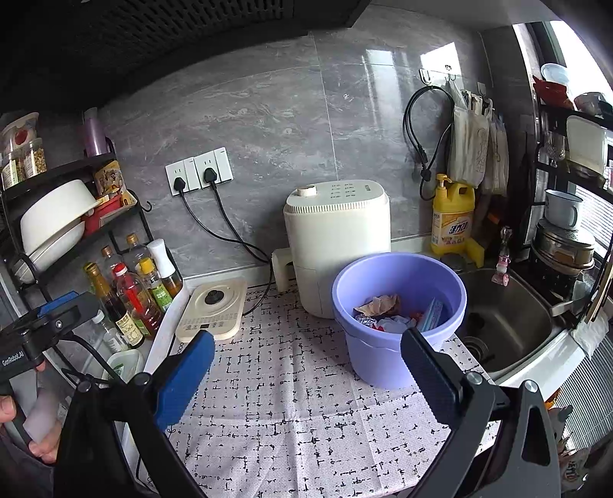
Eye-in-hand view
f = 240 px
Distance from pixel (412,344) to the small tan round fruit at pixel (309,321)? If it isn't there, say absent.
absent
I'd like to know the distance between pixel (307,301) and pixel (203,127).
Looks like 48.8 centimetres.
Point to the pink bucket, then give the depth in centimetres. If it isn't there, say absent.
absent
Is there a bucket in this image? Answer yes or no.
Yes
